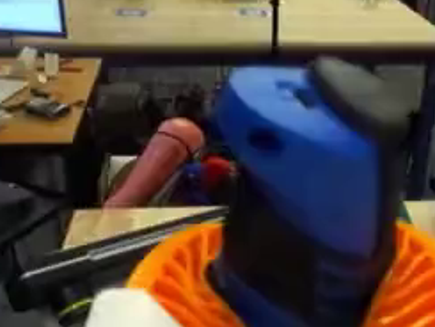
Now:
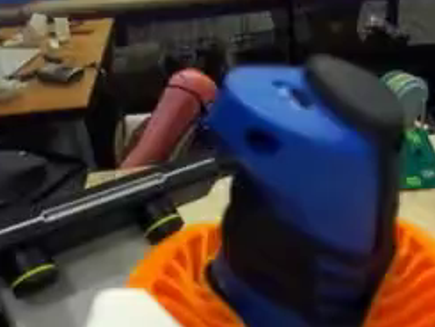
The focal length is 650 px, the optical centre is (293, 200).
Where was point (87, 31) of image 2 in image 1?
[76, 68]
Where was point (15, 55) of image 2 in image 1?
[2, 86]
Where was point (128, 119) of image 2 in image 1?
[113, 160]
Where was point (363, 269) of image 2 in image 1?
on the gripper
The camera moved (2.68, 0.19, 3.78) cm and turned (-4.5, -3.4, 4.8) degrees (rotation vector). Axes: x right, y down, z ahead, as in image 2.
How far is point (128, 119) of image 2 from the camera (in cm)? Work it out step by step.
Match in image 1: (113, 160)
Lens distortion: small
Without the rotation = (113, 160) rotated by (4.5, 3.4, -4.8) degrees = (148, 123)
Shift in x = 148 − 128 = 20 px
Pixels from centre = 148 − 293 = -145 px
Depth = (focal length × move right − pixels from centre × move ahead) / shift = (650 × 2.68 − (-145) × 3.78) / 20 = (1742 − (-548.1)) / 20 = 2290.1 / 20 = 114.5 cm
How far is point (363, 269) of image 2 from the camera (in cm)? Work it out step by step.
Match in image 1: it moves with the camera, so can't triangulate
Estimated depth ≈ 14.0 cm
